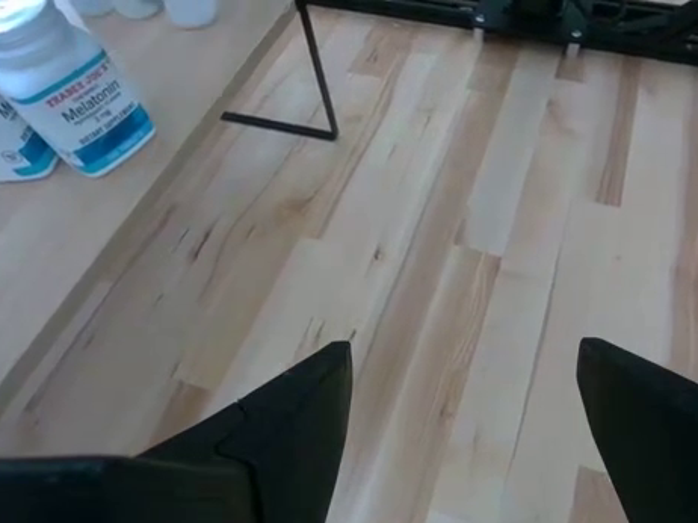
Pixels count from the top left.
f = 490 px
<question>left or right to line up w/ the white bottle at pixel (50, 68)?</question>
<answer>Left.</answer>
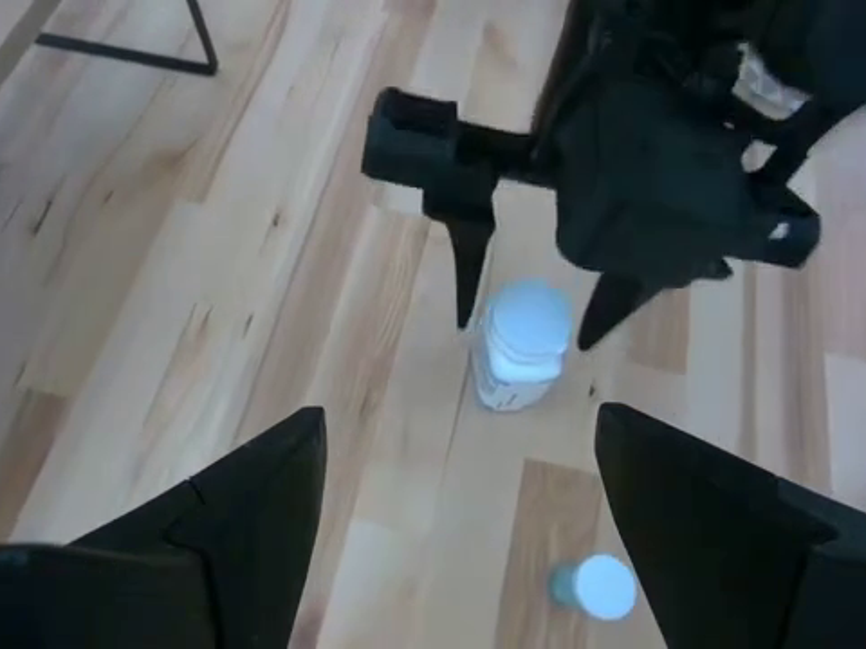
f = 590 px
<question>left or right to line up w/ the small bottle at pixel (592, 585)?</question>
<answer>Right.</answer>
